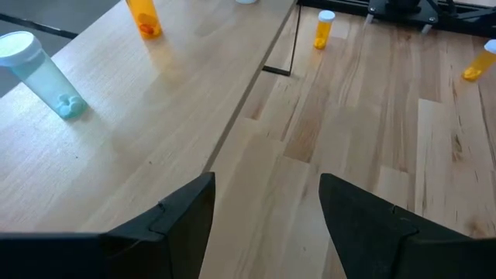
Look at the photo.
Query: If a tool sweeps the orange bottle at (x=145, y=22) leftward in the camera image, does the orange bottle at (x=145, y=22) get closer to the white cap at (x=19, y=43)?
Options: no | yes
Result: yes
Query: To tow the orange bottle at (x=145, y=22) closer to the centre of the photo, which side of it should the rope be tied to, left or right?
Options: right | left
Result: right
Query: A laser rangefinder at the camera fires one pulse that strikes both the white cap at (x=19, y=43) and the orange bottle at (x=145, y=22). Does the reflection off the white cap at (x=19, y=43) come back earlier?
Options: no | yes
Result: yes
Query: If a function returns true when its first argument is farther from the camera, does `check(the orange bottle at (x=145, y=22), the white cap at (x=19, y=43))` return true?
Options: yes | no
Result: yes
